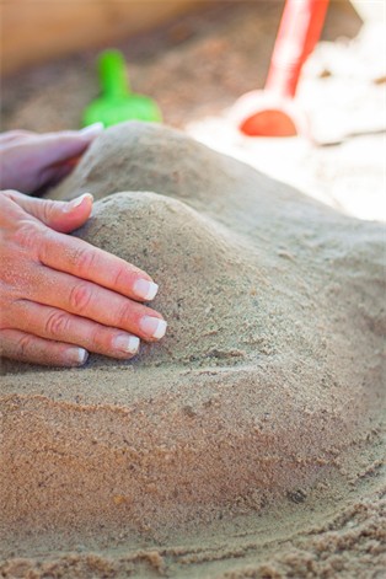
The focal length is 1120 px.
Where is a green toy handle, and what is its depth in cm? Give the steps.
Position in the image: (113, 74)
Edge pixels: (108, 51), (118, 96)
Size in the image = sqrt((118 - 108)^2 + (96 - 51)^2) = 46 px
True size ≈ 5.4 cm
Distance = focal length * true size / size in the image = 1120 * 5.4 / 46 = 131.5 cm
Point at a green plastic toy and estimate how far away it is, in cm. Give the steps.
Position in the image: (118, 96)
Edge pixels: (98, 57), (130, 119)
Size in the image = sqrt((130 - 98)^2 + (119 - 57)^2) = 70 px
True size ≈ 7.8 cm
Distance = focal length * true size / size in the image = 1120 * 7.8 / 70 = 124.8 cm
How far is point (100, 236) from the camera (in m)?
0.747
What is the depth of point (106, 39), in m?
1.408
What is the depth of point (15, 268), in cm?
73.6
